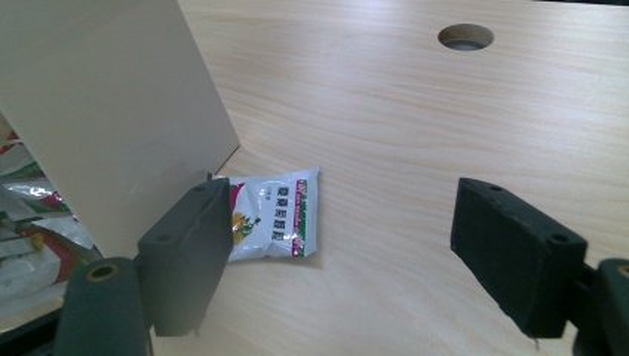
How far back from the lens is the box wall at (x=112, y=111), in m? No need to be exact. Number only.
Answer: 0.16
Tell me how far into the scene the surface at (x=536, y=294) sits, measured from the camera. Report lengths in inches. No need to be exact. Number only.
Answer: 3
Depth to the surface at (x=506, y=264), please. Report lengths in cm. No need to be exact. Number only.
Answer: 8
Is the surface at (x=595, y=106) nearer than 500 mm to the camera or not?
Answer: Yes.
